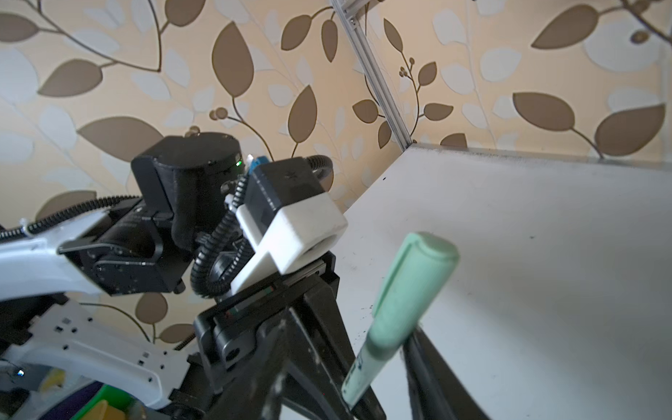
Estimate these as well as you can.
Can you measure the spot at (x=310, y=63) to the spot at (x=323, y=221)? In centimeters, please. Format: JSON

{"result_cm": 69.0}

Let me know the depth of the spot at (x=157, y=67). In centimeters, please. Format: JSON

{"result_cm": 54.8}

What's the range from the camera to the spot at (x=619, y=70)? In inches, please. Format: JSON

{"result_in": 13.0}

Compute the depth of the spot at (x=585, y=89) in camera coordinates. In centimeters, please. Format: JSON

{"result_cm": 37.5}

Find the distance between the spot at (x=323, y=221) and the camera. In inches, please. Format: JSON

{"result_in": 4.5}

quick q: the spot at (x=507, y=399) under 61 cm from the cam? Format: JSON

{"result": true}

